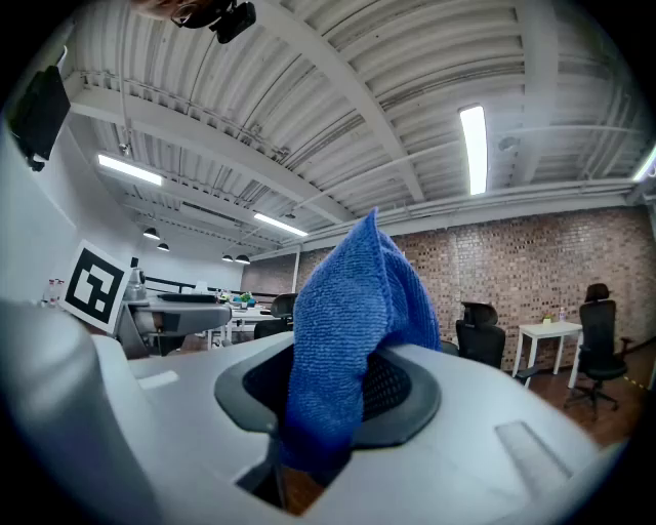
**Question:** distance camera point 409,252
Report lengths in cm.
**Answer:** 256.0 cm

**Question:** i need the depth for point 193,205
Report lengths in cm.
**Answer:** 279.5 cm

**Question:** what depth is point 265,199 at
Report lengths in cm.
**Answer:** 299.3 cm

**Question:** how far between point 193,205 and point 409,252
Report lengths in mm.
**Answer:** 4720 mm

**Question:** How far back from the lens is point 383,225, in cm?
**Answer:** 298.3 cm

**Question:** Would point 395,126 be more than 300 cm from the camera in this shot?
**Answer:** no

